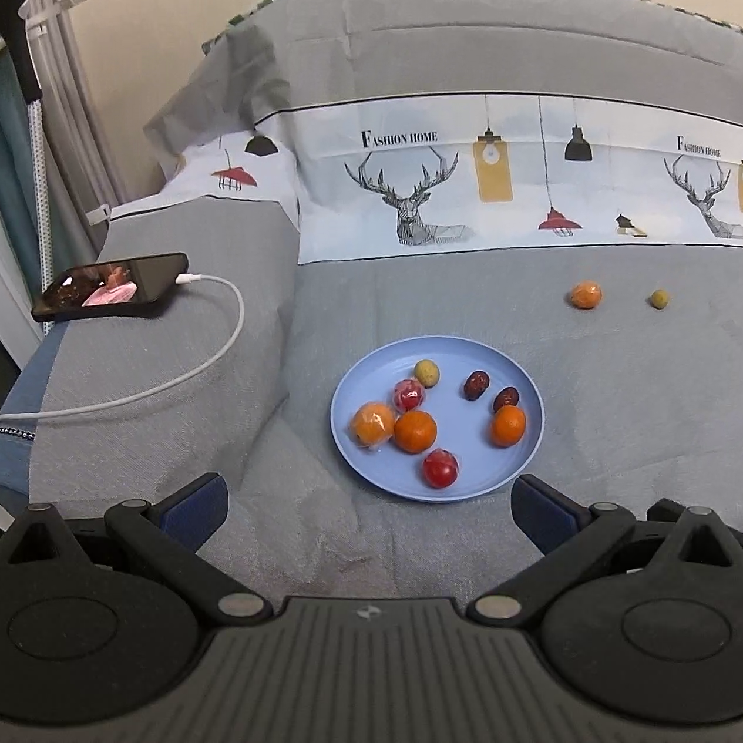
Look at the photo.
[INFO] estimated width of the blue plate at pixel (526, 450): 8 in
[INFO] more distant of the grey bedspread at pixel (650, 402) / the phone at pixel (111, 285): the grey bedspread
[INFO] the blue plate at pixel (526, 450) camera distance: 14 in
[INFO] the small green fruit at pixel (660, 298) depth (from camera): 19 in
